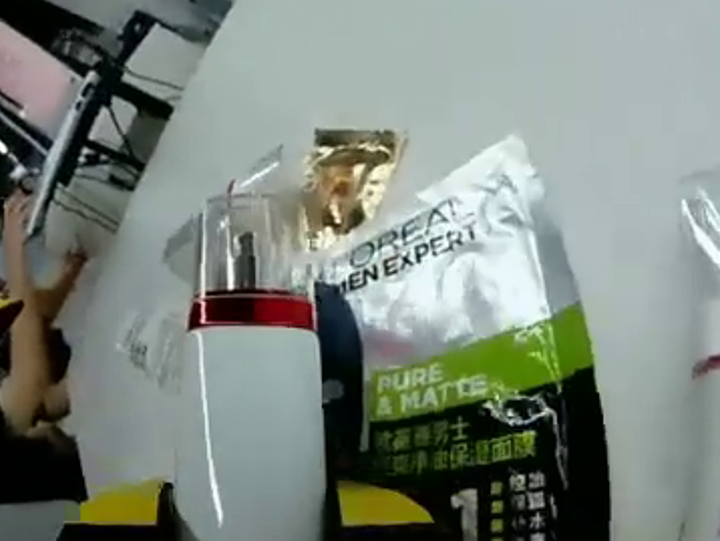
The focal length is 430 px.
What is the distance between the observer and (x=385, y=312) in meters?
0.154

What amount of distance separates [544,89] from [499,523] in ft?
0.469

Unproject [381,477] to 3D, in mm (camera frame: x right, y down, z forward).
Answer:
(10, 65, 125)

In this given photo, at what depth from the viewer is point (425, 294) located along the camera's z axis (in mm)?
147

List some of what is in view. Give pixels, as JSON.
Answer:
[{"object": "clear cap", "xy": [226, 248]}]

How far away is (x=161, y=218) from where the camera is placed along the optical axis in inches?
15.35

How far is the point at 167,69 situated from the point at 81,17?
2617 millimetres

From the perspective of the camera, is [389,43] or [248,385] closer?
[248,385]

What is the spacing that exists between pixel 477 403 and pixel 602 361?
3.9cm

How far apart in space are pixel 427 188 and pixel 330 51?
16.2 cm

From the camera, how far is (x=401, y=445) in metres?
0.126

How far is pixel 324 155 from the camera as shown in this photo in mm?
217

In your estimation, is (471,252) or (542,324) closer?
(542,324)

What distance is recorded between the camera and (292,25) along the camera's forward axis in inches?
13.43

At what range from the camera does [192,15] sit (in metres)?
3.284

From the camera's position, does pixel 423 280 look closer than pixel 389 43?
Yes

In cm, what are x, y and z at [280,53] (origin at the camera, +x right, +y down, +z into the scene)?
(-5.9, -18.9, 33.1)

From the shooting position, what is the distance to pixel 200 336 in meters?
0.089
